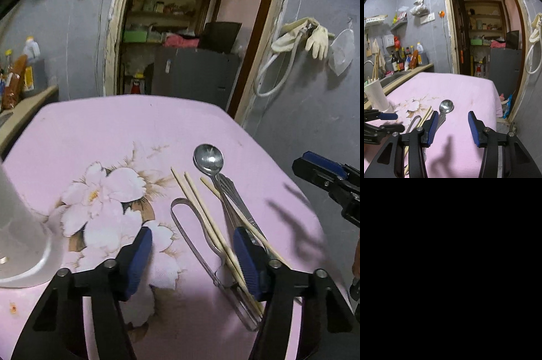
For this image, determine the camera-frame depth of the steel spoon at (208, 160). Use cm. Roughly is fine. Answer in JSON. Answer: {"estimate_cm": 22}
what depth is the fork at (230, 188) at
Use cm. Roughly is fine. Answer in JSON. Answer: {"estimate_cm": 20}
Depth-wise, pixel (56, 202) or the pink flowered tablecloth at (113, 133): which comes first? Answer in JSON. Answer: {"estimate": "pixel (56, 202)"}
